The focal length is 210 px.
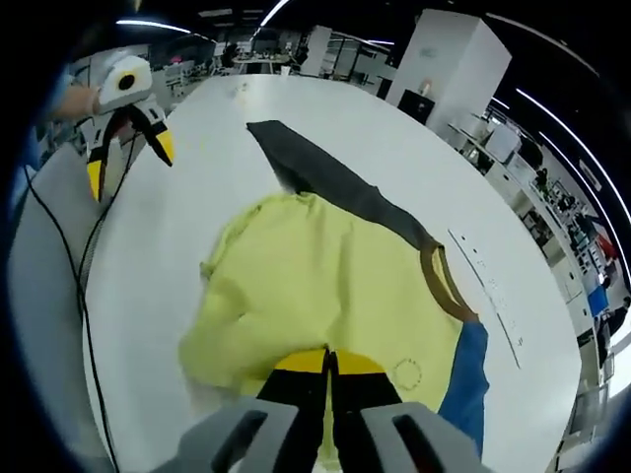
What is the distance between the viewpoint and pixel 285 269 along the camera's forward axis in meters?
0.198

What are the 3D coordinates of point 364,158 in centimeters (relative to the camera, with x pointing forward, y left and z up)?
(40.1, -8.0, 19.6)

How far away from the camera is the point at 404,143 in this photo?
556 millimetres

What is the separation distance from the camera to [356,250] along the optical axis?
8.97 inches

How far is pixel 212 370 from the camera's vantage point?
122 millimetres

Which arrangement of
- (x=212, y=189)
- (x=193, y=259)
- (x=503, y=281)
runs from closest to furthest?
(x=193, y=259) < (x=212, y=189) < (x=503, y=281)

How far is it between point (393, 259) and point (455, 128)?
95.99 inches

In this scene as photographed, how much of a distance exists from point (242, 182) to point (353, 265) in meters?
0.195

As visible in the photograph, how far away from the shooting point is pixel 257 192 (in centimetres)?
26.5

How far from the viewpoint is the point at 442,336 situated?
19.5cm

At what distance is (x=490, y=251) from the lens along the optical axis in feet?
1.104

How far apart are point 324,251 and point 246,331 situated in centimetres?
12.3

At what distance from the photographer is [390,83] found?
7.029 ft

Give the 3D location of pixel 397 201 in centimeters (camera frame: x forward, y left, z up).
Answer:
(33.3, -12.2, 8.5)

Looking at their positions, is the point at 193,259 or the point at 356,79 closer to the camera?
the point at 193,259

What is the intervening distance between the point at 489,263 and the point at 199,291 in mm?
458

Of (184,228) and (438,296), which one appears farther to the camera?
(438,296)
